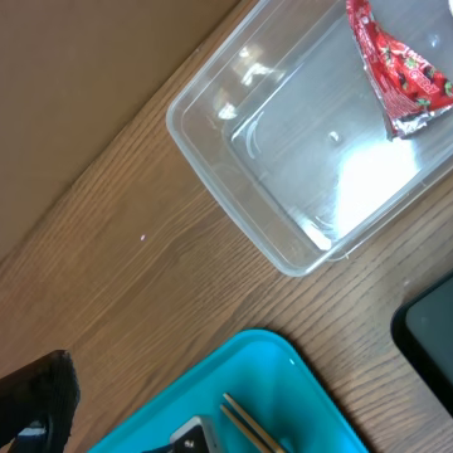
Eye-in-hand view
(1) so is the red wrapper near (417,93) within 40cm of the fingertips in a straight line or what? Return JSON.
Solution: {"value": true}
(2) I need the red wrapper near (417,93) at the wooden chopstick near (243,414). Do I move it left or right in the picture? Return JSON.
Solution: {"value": "left"}
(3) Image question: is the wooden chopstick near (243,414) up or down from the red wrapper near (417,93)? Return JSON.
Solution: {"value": "down"}
